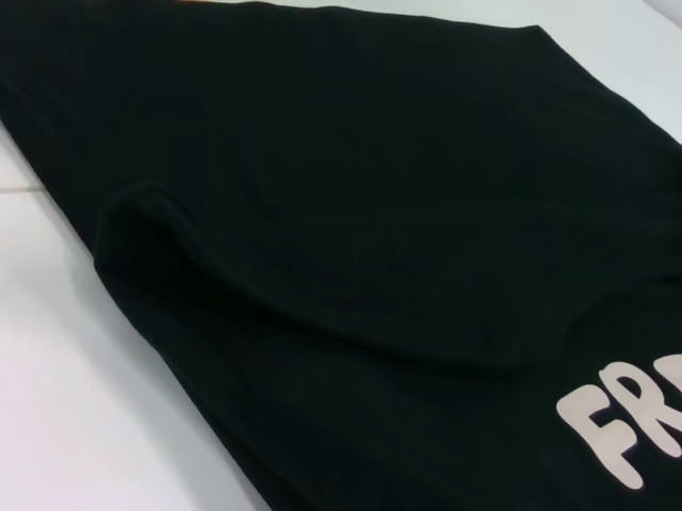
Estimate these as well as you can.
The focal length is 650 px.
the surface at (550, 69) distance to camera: 55.7 centimetres
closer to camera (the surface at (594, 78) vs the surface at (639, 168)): the surface at (639, 168)
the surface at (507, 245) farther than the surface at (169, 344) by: 11.9 centimetres
